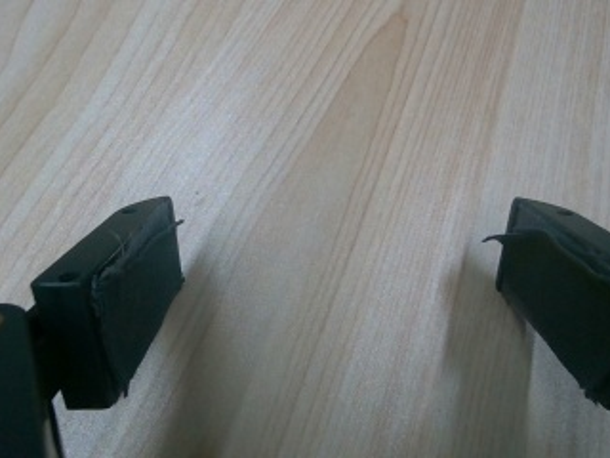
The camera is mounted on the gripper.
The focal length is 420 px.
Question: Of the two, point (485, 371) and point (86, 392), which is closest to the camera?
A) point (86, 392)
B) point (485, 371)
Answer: A

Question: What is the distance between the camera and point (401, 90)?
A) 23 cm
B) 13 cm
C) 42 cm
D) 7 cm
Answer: B

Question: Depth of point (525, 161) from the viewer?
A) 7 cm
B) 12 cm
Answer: B

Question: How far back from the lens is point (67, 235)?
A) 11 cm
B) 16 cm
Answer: A

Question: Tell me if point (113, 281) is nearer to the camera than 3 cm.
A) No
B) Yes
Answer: A

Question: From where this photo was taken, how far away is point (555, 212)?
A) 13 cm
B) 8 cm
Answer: B

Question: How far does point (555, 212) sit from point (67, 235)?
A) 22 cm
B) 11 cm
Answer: B

